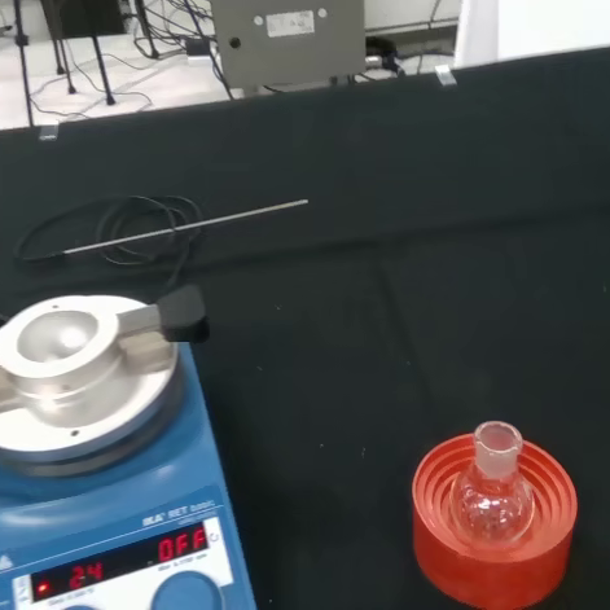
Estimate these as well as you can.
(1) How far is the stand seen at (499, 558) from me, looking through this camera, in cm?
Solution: 44.0 cm.
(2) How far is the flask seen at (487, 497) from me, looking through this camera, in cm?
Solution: 46.1 cm.
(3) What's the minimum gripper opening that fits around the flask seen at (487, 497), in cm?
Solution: 4.4 cm.
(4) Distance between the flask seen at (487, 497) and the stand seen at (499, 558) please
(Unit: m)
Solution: 0.035 m.
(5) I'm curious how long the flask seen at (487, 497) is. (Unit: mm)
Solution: 75 mm.
